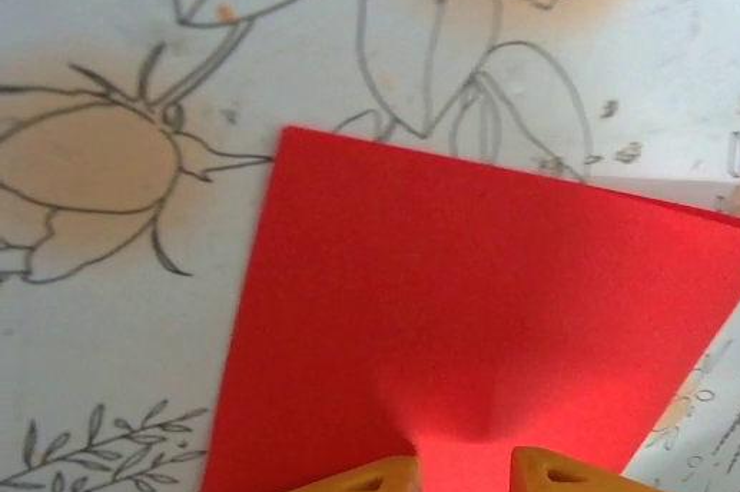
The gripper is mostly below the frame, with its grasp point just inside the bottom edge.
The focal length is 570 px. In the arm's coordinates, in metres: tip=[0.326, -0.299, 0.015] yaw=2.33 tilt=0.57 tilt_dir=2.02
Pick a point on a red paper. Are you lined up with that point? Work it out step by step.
Red paper: at (460, 311)
Going straight down, the gripper lands at: (453, 463)
Error right in the picture ≈ 0.001 m
Error up in the picture ≈ 0.033 m
Picture right, in the arm's axes = (cos(yaw), sin(yaw)) = (cos(2.33), sin(2.33)) = (-0.688, 0.725)
Picture up, in the arm's axes = (-sin(yaw), cos(yaw)) = (-0.725, -0.688)
Move = error right × picture right + error up × picture up = 0.001 × (-0.688, 0.725) + 0.033 × (-0.725, -0.688) = (-0.025, -0.022) m
Goal = tip + move = (0.326, -0.299) + (-0.025, -0.022) = (0.301, -0.321) m
Distance to move = √((-0.025)² + (-0.022)²) = 0.033 m
Lined up (within 0.02 m)? 0.033 ≥ 0.02, so no
